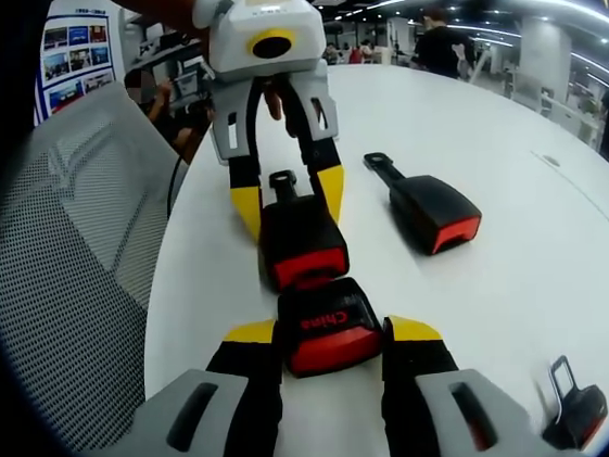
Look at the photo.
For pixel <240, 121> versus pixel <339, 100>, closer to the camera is pixel <240, 121>.
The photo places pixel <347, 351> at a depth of 10 centimeters.
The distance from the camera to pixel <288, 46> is 10 centimeters.
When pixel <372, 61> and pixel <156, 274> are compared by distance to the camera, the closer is pixel <156, 274>.
